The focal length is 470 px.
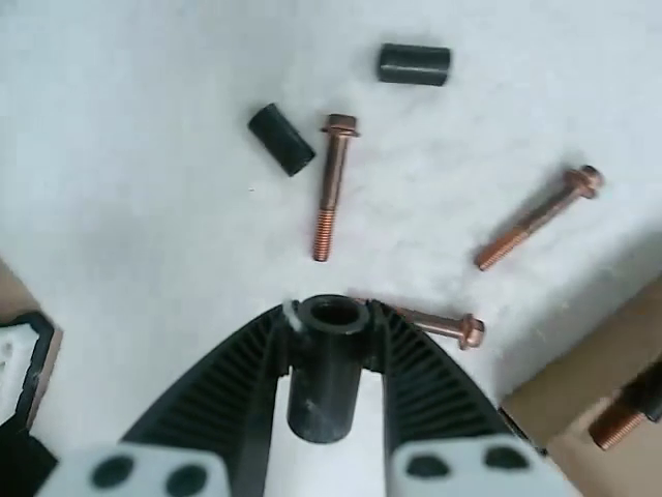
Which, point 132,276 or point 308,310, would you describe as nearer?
point 308,310

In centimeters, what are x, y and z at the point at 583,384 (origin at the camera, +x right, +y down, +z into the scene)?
(12.2, 6.8, 23.5)

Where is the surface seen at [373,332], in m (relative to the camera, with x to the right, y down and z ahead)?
(0.009, 0.022, 0.123)

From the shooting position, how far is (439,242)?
258 mm

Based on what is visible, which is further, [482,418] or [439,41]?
[439,41]

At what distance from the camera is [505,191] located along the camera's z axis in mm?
257

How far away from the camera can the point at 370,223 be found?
254mm

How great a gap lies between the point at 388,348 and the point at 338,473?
0.188 meters

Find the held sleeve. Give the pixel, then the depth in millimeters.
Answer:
[328, 384], 122 millimeters

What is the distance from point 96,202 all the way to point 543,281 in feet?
0.805

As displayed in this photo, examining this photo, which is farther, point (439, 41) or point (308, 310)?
point (439, 41)

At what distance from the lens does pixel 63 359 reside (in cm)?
25.0

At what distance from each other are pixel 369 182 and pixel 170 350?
14.1cm

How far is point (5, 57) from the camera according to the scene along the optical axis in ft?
0.748

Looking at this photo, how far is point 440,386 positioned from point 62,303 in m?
0.223

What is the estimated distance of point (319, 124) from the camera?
246 mm

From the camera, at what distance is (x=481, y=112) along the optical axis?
25.0cm

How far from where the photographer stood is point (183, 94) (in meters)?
0.238
